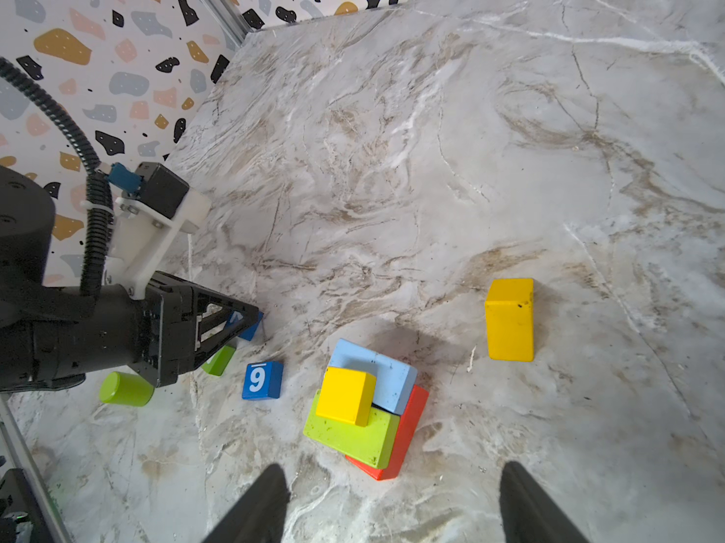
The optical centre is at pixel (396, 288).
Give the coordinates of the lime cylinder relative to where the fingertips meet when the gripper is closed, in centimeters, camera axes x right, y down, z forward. (-27.7, 4.4, 25.0)
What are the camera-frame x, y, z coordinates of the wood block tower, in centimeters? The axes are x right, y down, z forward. (-1.6, 6.7, 20.4)
